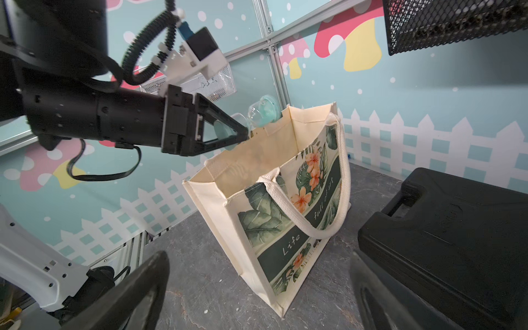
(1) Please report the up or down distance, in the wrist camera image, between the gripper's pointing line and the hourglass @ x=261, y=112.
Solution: up 0.018 m
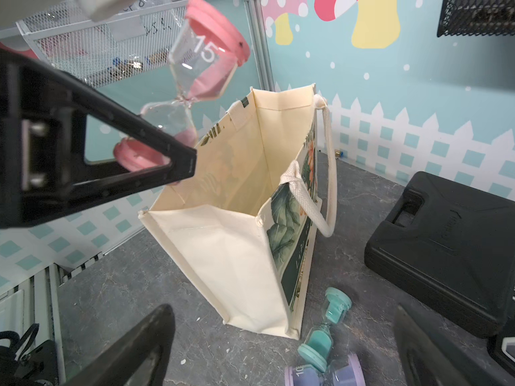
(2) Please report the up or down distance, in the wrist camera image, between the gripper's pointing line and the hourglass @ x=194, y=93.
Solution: up 0.077 m
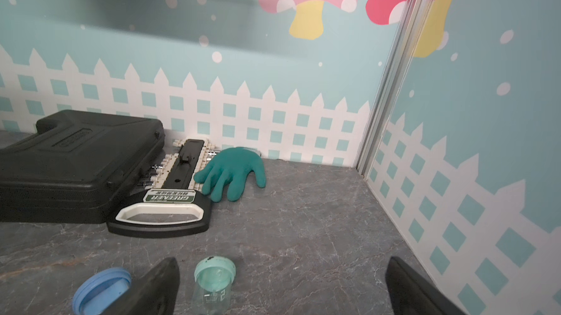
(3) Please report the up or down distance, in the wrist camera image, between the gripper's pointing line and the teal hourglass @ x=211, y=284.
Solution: down 0.126 m
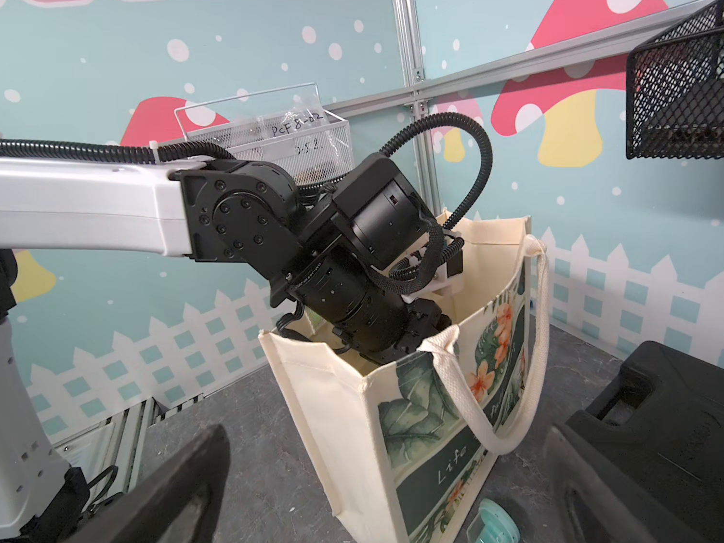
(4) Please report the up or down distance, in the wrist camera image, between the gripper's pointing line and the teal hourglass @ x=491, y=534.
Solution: down 0.285 m
